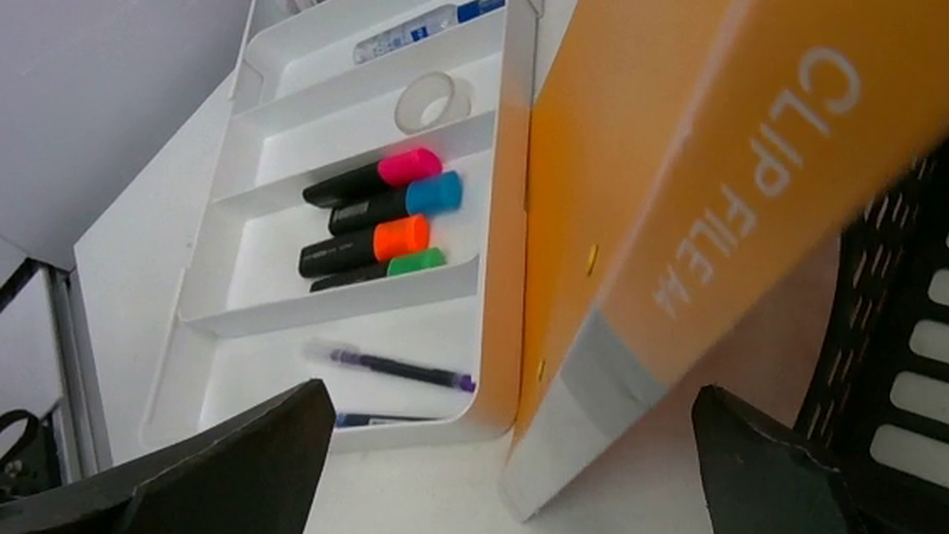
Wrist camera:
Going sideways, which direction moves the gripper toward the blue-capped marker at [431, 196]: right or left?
left
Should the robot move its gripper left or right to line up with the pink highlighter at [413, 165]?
left
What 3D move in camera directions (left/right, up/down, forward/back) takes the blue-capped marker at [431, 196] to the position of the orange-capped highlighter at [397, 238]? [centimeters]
2.1 centimeters left, then 2.6 centimeters down, then 0.1 centimeters forward
